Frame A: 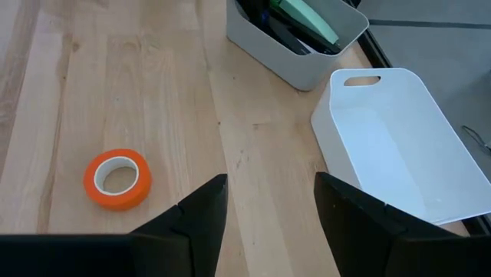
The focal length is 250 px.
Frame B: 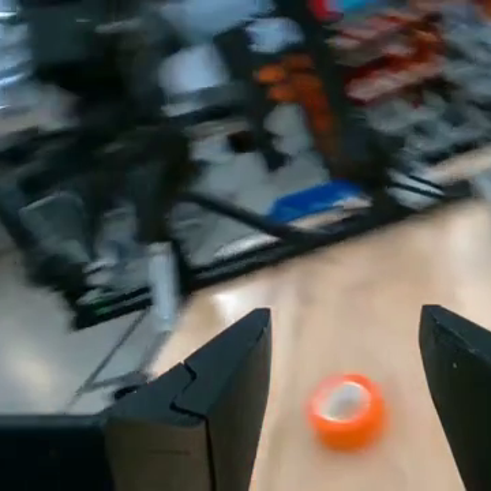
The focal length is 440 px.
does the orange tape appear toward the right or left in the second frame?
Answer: right
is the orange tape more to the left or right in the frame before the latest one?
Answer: left
